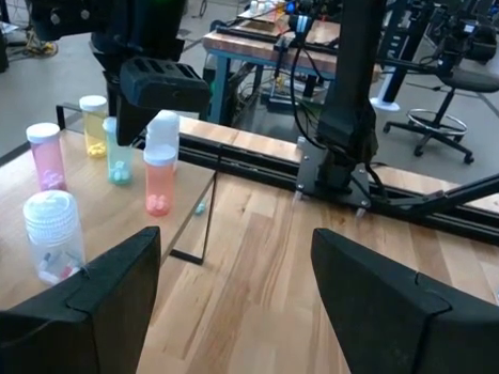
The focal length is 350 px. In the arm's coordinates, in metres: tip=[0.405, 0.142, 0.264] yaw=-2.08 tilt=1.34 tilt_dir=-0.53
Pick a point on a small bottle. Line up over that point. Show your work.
Small bottle: at (44, 131)
Going straight down, the gripper lands: below the image
Offset right in the image ≈ -0.148 m
Offset up in the image ≈ 0.189 m
Image right, in the arm's axes = (cos(yaw), sin(yaw)) = (cos(-2.08), sin(-2.08)) = (-0.487, -0.873)
Image up, in the arm's axes = (-sin(yaw), cos(yaw)) = (0.873, -0.487)
Move = offset right · image right + offset up · image up = -0.148 · (-0.487, -0.873) + 0.189 · (0.873, -0.487) = (0.237, 0.037) m
New position = tip + move = (0.405, 0.142) + (0.237, 0.037) = (0.642, 0.179) m
Length of the move = √(0.237² + 0.037²) = 0.240 m
Lined up to begin with (within 0.02 m)? 0.240 ≥ 0.02, so no
